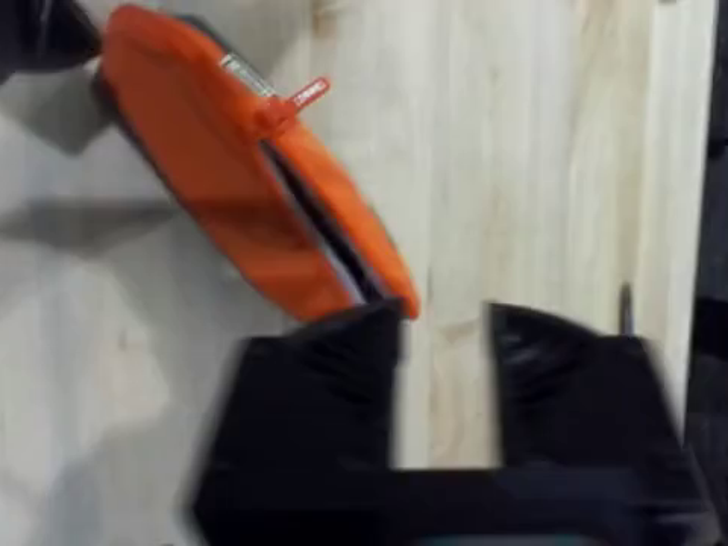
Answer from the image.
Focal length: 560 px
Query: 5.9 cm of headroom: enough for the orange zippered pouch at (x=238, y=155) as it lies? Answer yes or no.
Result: No.
